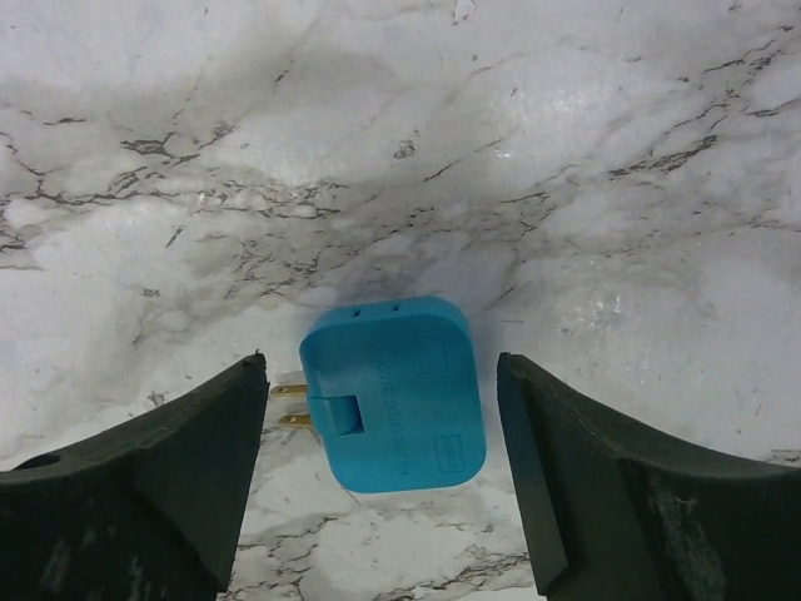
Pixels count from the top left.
How far am I from the teal boxy plastic plug, measured at the fingertips? Tell me briefly.
About 0.6cm straight-line.
